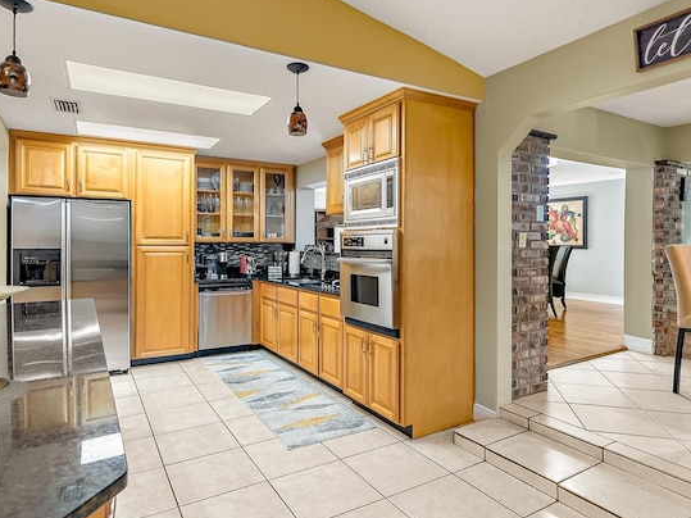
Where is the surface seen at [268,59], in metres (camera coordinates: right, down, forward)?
(-0.43, -1.11, 2.42)

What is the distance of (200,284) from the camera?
15.9ft

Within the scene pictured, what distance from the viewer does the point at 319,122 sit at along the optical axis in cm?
369

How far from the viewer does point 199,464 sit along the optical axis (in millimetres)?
2610

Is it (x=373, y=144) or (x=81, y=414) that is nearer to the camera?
(x=81, y=414)

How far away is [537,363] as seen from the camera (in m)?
3.41

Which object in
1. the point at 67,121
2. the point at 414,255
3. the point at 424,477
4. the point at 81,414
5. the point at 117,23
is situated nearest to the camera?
the point at 81,414

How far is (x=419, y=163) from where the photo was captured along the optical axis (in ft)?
9.78

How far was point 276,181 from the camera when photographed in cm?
567

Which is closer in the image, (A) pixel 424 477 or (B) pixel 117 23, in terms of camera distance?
(B) pixel 117 23

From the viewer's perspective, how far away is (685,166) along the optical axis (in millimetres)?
4665

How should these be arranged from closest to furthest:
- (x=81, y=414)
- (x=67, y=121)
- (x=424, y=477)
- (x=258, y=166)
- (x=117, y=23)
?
(x=81, y=414) < (x=117, y=23) < (x=424, y=477) < (x=67, y=121) < (x=258, y=166)

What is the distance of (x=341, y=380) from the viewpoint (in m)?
3.61

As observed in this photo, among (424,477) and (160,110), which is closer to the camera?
(424,477)

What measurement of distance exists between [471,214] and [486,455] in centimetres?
162

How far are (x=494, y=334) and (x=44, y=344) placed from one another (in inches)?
104

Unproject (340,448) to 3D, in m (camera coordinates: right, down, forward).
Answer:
(-0.03, 1.22, 2.83)

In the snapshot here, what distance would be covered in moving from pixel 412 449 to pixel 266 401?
4.42 ft

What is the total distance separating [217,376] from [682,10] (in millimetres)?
4286

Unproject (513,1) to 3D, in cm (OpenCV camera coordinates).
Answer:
(88, -135, 229)

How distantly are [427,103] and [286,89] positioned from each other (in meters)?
0.96

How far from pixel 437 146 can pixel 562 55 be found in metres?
0.90

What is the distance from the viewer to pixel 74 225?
162 inches
